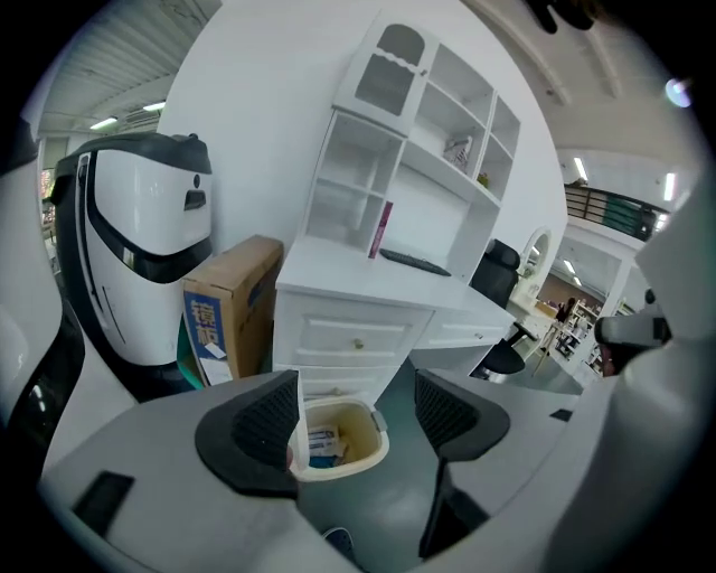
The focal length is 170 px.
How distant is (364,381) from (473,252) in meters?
0.99

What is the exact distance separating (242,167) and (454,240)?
1.42m

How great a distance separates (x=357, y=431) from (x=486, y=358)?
86.3 centimetres

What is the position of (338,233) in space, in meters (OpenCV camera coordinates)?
(-0.116, -0.298, 0.910)

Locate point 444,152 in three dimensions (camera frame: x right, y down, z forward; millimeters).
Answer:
(513, -805, 788)

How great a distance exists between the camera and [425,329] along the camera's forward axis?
1.535 ft

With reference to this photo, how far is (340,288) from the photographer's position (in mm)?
352

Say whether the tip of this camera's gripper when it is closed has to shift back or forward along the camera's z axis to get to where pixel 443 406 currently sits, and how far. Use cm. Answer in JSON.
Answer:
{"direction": "back", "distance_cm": 5.1}

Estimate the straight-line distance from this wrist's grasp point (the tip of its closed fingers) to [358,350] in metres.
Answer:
0.35

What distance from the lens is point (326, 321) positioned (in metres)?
0.37

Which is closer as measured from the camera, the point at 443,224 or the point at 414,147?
the point at 414,147

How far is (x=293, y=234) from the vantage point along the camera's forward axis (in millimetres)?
911

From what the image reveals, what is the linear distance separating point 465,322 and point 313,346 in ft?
1.62

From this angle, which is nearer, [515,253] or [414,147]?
[414,147]

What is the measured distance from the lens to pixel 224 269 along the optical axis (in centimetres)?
42.0

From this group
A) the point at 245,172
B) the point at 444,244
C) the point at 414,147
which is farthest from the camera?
the point at 444,244

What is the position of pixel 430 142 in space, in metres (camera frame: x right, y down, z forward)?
(0.413, -0.841, 0.761)

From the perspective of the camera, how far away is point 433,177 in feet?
2.77

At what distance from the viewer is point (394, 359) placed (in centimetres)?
49.8

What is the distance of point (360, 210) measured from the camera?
2.885ft

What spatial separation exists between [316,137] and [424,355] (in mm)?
1589

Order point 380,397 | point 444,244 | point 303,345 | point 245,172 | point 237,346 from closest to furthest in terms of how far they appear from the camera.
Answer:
point 303,345 < point 237,346 < point 245,172 < point 380,397 < point 444,244

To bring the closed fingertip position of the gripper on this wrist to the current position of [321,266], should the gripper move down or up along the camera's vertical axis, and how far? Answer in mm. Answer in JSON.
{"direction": "up", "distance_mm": 105}

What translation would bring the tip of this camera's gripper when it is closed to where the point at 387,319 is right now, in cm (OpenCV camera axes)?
(6.2, 2.8, 29.9)

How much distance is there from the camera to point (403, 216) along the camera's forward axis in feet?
3.16

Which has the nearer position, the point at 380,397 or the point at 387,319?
the point at 387,319

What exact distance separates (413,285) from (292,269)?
371mm
